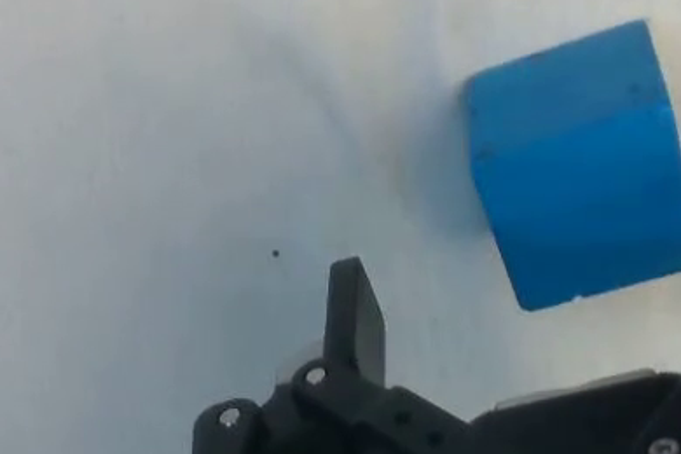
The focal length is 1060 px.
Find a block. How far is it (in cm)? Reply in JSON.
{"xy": [577, 156], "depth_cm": 25.9}
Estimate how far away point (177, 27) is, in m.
0.295
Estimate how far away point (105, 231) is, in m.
0.338
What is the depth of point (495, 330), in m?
0.356
